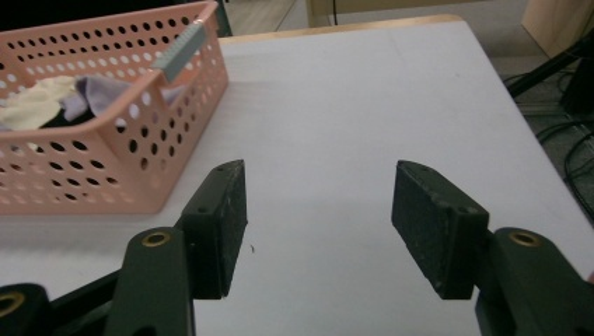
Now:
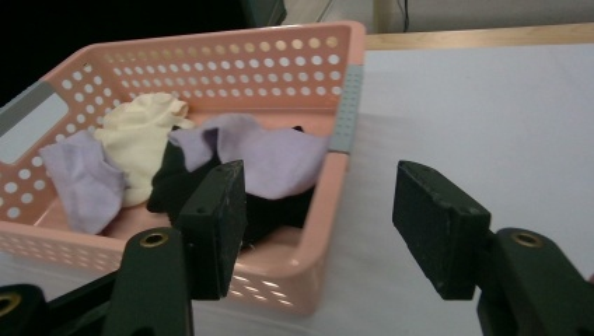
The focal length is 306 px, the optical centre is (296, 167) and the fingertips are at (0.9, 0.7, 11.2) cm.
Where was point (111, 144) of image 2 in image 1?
[8, 118]
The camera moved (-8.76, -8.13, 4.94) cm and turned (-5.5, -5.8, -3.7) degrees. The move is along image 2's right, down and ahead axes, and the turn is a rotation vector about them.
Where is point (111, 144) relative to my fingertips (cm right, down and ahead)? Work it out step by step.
Same point in image 1: (8, 118)
Lens distortion: small
Corrected for the turn = (8, 118) rotated by (5.5, 5.8, 3.7) degrees = (60, 76)
Shift in y = 76 - 144 = -68 px
Pixels from centre = 76 - 167 = -91 px
Depth = (focal length × move down - pixels from centre × move ahead) / shift = (306 × (-8.13) - (-91) × 4.94) / (-68) = (-2487.78 - (-449.54)) / (-68) = -2038.24 / (-68) = 30.0 cm
Right of the camera ≈ -18.3 cm
Down from the camera ≈ -2.3 cm
From the fingertips = (right, down, depth) - fingertips = (-18.3, -2.3, 30.0) - (0.9, 0.7, 11.2) = (-19.2, -3.0, 18.8) cm
Between the fingers? no
